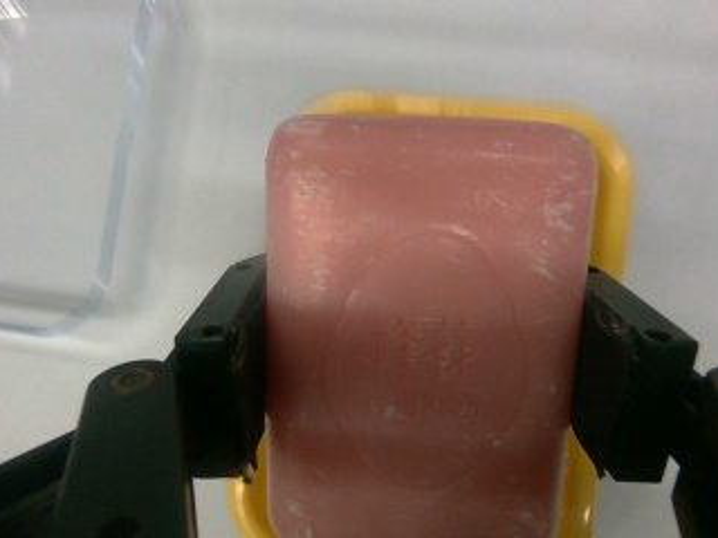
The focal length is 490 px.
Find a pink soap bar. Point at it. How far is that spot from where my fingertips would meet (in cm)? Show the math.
Where the fingertips would meet: pixel (399, 297), depth ≈ 11.2 cm
Pink soap bar: pixel (431, 207), depth ≈ 6.7 cm
Forward = object depth - fingertip depth = 6.7 - 11.2 = -4.5 cm
Right of the fingertips ≈ 0.1 cm
Down from the fingertips ≈ -1.5 cm
Total distance = sqrt(forward^2 + right^2 + down^2) = sqrt((-4.5)^2 + 0.1^2 + (-1.5)^2) = 4.7 cm
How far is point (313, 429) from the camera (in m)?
0.074
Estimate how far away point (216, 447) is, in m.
0.069
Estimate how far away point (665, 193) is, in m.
0.157
